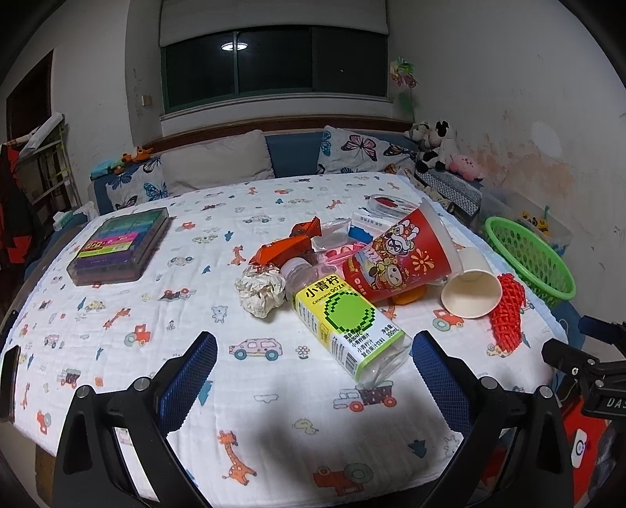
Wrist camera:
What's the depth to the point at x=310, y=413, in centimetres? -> Its depth is about 17.8 centimeters.
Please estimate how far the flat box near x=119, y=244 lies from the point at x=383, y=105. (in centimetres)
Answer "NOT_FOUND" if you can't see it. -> The distance is about 227.7 centimeters.
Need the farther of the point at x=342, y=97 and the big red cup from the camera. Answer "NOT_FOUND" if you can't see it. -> That's the point at x=342, y=97.
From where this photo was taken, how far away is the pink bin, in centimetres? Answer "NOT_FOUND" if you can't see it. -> NOT_FOUND
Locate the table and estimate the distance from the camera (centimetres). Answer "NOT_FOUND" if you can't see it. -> x=117, y=352, 20.9 centimeters
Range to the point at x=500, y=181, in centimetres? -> Roughly 94.7 centimeters.
